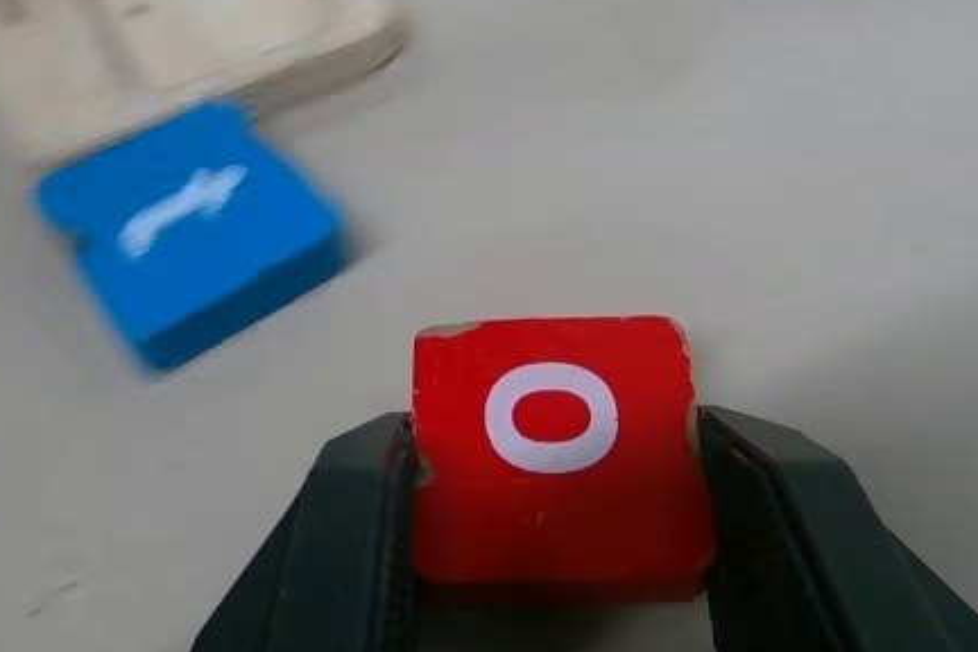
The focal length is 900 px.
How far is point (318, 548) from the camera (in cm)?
7.0
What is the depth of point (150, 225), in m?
0.12
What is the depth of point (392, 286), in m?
0.12
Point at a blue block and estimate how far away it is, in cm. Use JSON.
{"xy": [195, 229], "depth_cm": 11.6}
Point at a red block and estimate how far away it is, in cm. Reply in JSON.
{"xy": [562, 490], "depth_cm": 8.9}
